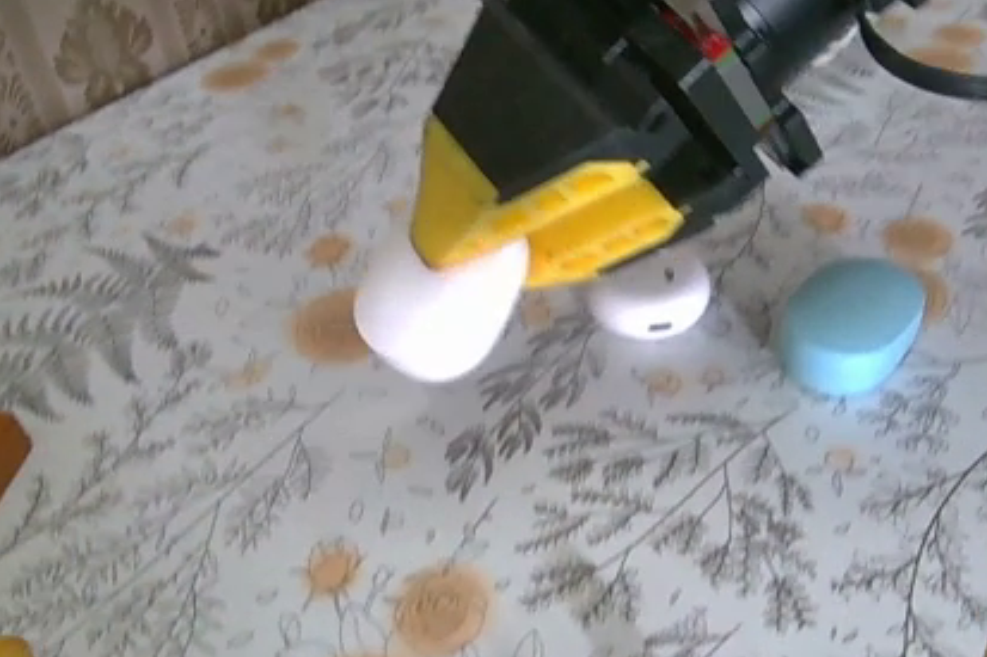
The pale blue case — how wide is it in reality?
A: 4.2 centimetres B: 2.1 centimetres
A: 4.2 centimetres
